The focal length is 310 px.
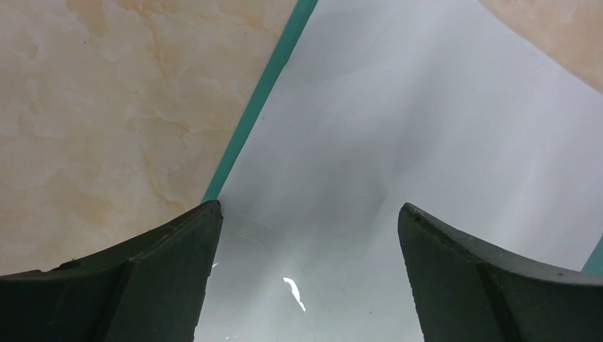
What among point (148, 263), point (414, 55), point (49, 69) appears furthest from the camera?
point (414, 55)

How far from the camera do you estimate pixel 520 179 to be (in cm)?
18.5

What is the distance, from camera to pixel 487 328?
0.074m

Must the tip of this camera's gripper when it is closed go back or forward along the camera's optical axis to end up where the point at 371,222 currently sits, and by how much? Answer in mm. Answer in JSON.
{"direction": "forward", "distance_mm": 22}

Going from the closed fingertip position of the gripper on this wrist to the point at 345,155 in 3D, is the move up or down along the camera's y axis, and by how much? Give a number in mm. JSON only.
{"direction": "up", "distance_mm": 27}

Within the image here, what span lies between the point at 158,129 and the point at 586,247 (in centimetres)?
27.1

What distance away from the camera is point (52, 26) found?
130mm

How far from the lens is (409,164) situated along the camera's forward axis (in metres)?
0.170

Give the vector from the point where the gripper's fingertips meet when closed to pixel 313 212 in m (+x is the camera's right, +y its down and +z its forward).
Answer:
(0.004, 0.003, 0.014)

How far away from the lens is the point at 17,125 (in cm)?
13.3

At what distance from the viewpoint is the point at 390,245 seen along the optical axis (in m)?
0.175

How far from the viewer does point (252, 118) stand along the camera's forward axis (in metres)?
0.151

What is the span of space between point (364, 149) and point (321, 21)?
0.221 feet

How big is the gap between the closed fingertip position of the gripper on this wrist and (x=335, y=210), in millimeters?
23

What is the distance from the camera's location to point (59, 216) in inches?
5.57

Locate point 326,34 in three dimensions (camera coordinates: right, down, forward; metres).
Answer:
(0.010, -0.067, 0.151)

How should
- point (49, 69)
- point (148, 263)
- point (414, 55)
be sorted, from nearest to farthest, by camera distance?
point (148, 263)
point (49, 69)
point (414, 55)

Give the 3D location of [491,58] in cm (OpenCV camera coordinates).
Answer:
(10.3, -6.3, 16.9)

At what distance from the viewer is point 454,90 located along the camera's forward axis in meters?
0.168

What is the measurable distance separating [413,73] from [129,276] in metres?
0.154

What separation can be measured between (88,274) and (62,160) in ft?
0.335

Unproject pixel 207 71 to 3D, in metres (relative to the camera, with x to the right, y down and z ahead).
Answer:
(-0.046, -0.047, 0.144)

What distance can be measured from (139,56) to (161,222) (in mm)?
78

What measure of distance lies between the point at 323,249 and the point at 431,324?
0.070 metres

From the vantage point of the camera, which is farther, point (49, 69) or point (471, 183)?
point (471, 183)

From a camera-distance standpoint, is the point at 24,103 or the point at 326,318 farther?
the point at 326,318

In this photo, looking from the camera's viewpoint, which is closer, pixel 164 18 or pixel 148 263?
pixel 148 263
